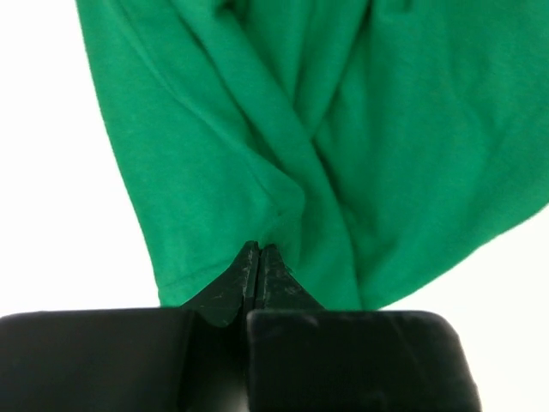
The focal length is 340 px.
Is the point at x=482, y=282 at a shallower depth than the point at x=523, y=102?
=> No.
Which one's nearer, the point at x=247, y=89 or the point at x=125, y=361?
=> point at x=125, y=361
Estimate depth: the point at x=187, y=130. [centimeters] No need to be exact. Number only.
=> 16
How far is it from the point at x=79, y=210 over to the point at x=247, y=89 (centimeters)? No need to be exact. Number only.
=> 14
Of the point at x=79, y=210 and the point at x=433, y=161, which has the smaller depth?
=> point at x=433, y=161
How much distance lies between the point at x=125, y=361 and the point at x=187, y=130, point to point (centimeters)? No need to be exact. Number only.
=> 15
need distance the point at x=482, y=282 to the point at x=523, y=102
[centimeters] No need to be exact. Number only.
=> 9
